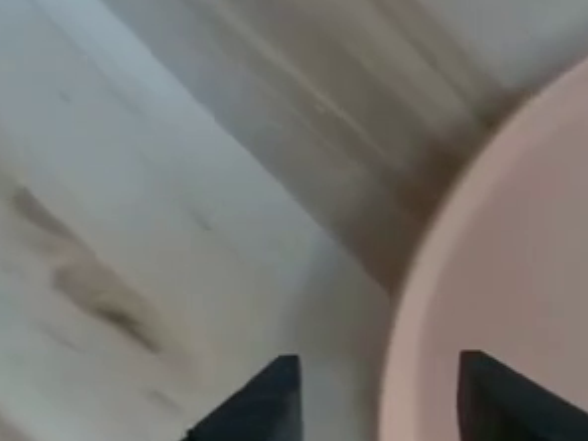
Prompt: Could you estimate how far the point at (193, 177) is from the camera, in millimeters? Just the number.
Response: 159

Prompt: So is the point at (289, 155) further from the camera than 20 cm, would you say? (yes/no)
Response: no

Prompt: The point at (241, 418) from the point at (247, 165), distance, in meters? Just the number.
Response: 0.089

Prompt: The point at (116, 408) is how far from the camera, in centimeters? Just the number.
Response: 16.4

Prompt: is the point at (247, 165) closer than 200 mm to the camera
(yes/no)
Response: yes

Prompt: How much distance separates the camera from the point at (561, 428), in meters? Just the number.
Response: 0.074

